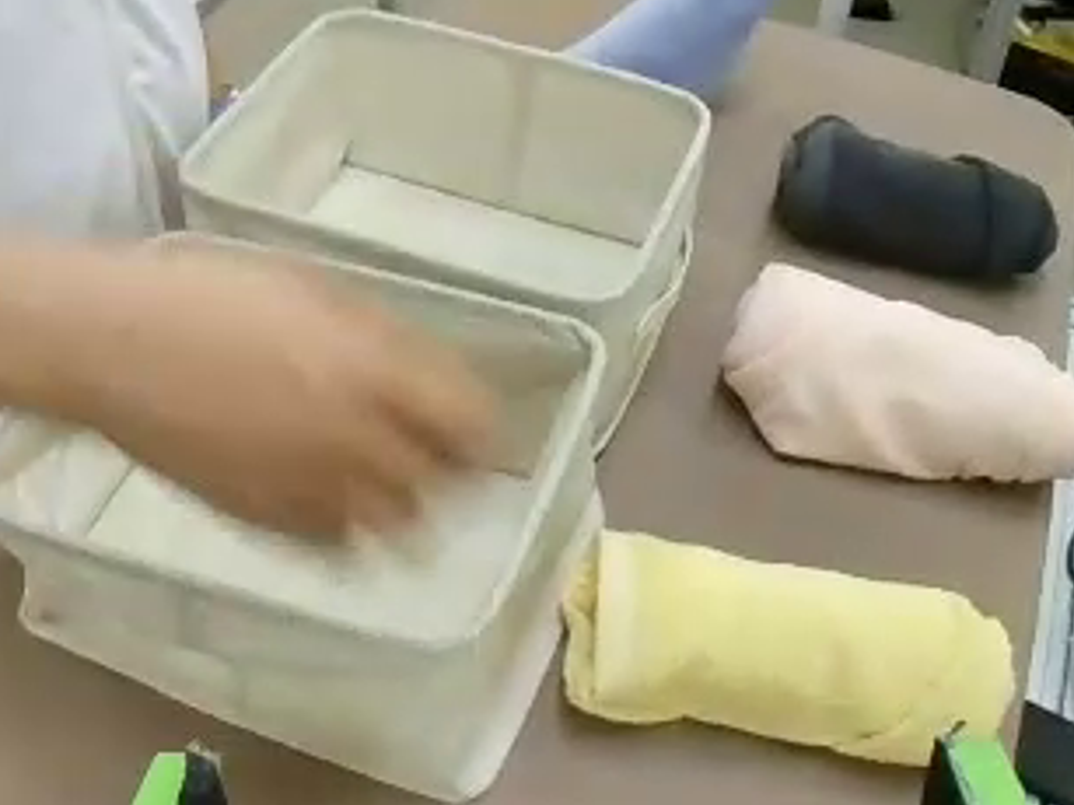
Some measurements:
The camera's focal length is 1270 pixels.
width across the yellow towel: 8.8 centimetres.
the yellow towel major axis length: 23.7 centimetres.
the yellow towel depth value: 61.0 centimetres.
